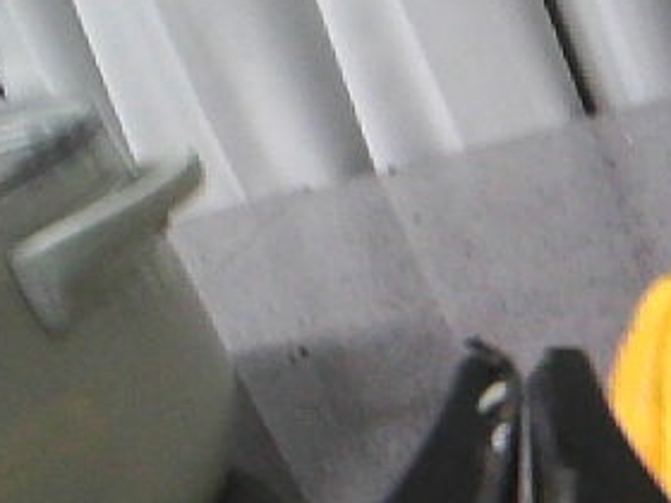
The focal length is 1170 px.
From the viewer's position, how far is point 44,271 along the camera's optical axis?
346mm

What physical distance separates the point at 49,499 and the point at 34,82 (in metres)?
0.58

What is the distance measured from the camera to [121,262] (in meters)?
0.36

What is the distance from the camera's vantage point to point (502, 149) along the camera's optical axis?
714mm

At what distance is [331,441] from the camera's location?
0.45m

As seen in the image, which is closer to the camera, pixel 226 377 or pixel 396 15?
pixel 226 377

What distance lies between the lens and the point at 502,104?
0.73 metres

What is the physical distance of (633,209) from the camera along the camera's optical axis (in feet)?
1.76

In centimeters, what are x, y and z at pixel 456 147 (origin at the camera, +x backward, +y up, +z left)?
(-75.6, 6.7, -7.7)

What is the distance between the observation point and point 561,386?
0.344 feet

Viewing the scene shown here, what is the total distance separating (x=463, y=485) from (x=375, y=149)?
0.70 meters

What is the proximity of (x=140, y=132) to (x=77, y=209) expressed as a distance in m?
0.50

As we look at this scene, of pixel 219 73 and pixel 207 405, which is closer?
pixel 207 405

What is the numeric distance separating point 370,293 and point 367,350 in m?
0.07

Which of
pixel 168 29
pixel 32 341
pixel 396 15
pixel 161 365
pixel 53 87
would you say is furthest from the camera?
pixel 53 87

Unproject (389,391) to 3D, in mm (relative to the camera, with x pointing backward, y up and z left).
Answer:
(-464, -54, -21)

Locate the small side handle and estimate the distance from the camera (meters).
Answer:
(97, 233), 0.346 meters

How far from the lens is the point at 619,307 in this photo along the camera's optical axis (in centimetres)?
44.7
